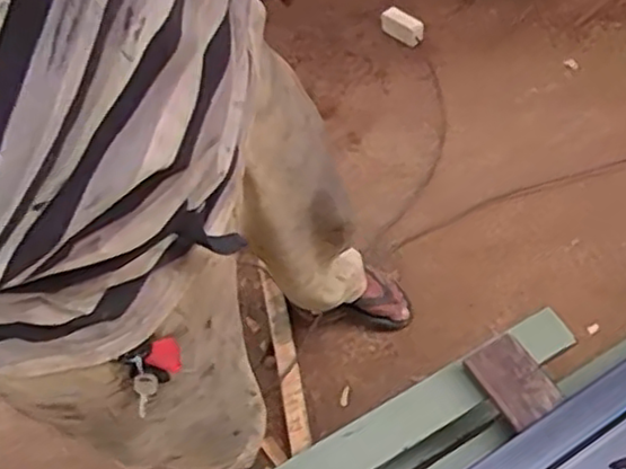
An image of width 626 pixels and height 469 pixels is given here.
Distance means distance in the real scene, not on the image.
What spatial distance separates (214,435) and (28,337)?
12.87 inches

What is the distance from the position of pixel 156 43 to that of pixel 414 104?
56.84 inches

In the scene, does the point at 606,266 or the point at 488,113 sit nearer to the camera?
the point at 606,266

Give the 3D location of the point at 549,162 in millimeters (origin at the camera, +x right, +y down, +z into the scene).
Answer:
(536, -162, 1709)

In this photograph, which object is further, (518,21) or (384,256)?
(518,21)

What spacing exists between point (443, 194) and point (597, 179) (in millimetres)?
350

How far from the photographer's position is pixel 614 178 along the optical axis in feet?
5.495

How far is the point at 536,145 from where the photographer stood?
5.705 feet

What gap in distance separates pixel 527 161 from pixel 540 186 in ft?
0.256

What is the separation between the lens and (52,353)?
565mm

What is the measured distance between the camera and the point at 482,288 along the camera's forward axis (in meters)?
1.508

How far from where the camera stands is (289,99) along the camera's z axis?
0.773 m

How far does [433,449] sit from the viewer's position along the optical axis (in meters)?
1.306

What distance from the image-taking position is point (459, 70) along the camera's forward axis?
1853 millimetres

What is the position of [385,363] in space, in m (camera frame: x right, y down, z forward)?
(0.136, 0.242, 1.425)

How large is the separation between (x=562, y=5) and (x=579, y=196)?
2.011ft

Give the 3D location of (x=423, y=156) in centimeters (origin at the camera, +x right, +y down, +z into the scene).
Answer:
(25.0, -17.7, 171.4)

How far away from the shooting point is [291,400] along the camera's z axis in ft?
4.393

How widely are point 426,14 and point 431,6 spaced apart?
44 millimetres

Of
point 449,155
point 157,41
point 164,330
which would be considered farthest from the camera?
point 449,155

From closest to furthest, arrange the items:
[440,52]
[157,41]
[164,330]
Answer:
[157,41] → [164,330] → [440,52]

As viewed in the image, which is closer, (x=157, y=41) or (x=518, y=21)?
(x=157, y=41)

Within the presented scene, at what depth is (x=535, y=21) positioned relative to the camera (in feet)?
6.379
